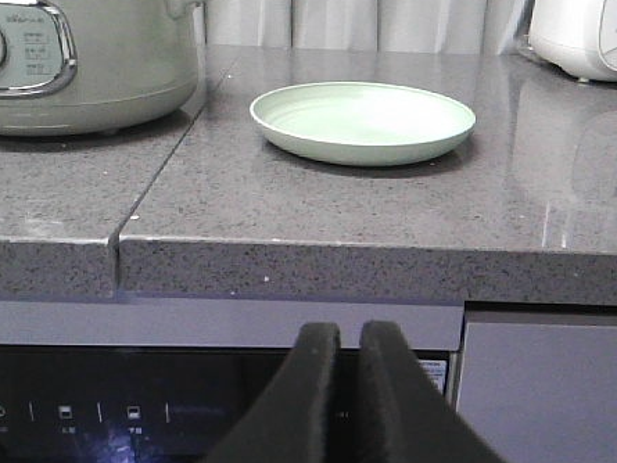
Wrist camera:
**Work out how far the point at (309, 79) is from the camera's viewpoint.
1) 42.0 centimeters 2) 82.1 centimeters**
2

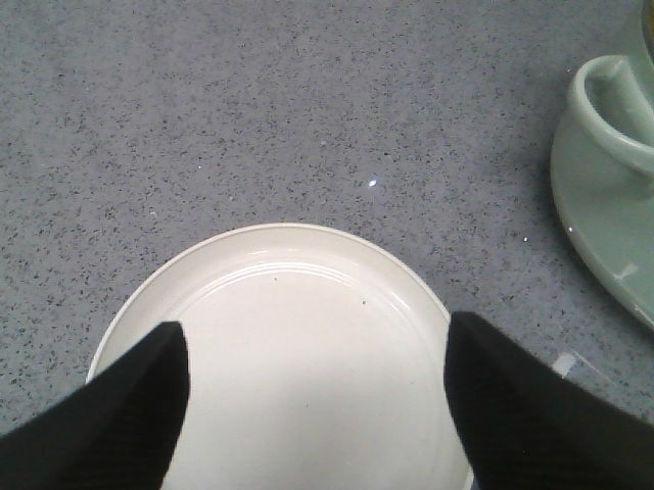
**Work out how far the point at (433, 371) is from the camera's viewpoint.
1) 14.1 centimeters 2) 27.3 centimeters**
2

